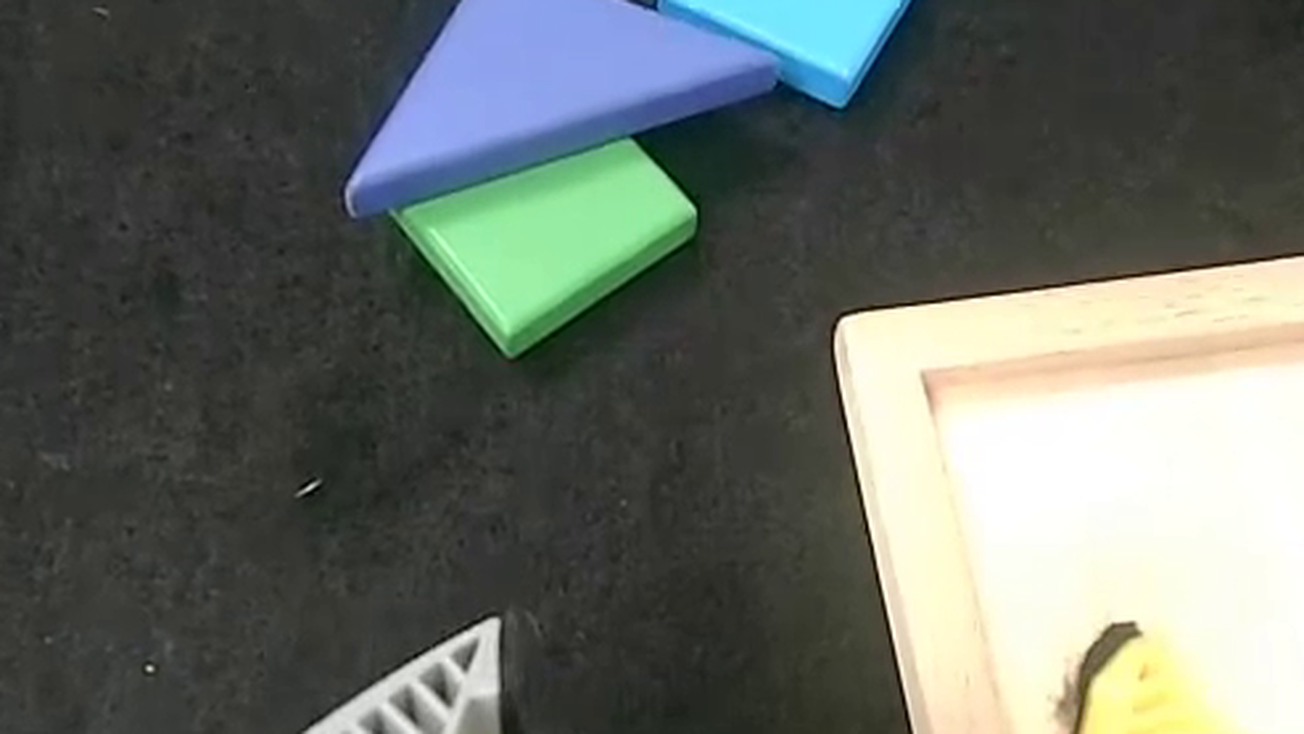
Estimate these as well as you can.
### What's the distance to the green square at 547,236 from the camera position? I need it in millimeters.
173 mm.

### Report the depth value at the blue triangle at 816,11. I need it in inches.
7.3 in.

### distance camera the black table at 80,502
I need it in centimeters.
17.1 cm.

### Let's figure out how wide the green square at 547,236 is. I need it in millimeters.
22 mm.

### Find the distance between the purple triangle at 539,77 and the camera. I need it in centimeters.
17.2 cm.

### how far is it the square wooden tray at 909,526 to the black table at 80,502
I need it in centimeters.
11.6 cm.

